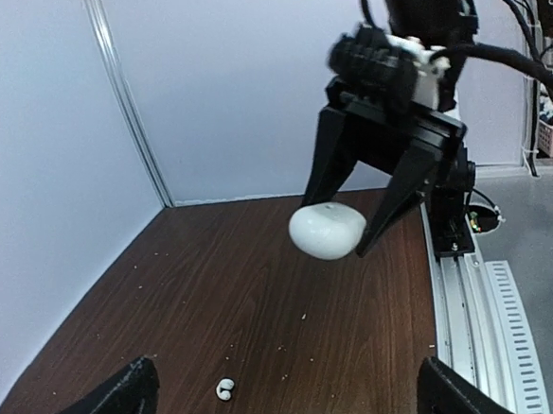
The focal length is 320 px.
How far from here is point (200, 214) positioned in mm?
818

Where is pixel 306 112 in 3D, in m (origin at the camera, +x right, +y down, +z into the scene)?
(0.068, -0.218, 0.708)

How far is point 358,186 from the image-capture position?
0.734m

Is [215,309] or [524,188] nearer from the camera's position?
[215,309]

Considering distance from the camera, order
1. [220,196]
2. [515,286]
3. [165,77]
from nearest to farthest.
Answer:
[515,286], [165,77], [220,196]

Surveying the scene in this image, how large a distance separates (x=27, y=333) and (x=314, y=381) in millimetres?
582

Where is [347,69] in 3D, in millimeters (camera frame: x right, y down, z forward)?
(30, -60, 127)

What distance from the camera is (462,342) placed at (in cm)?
32.0

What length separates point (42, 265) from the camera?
0.553 meters

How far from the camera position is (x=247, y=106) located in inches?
29.23

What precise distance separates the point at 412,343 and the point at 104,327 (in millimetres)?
528

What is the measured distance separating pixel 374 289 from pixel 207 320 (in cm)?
26.4

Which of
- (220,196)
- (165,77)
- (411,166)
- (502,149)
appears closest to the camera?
(411,166)

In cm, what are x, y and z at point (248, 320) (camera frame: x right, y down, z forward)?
(-4.3, 17.2, 45.9)

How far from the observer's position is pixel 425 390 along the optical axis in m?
0.081

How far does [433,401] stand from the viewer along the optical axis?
0.249ft

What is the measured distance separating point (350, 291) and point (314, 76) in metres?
0.463

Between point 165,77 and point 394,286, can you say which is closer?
point 394,286

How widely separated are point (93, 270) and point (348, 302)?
603mm

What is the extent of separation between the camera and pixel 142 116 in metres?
0.845

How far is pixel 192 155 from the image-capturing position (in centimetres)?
86.3

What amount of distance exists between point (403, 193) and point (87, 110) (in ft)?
2.664

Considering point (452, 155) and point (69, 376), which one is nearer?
point (452, 155)
